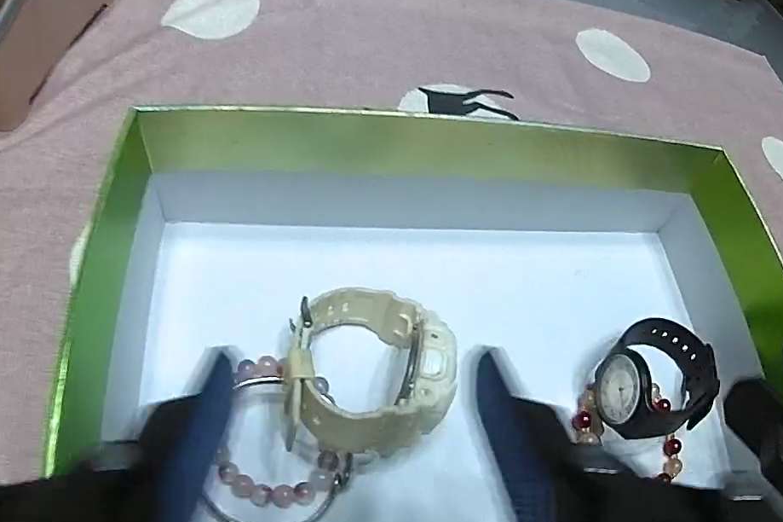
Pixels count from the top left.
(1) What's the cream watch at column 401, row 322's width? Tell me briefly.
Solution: Probably around 2.3 in.
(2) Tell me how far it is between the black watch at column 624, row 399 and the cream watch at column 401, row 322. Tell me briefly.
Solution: Looks like 4.0 in.
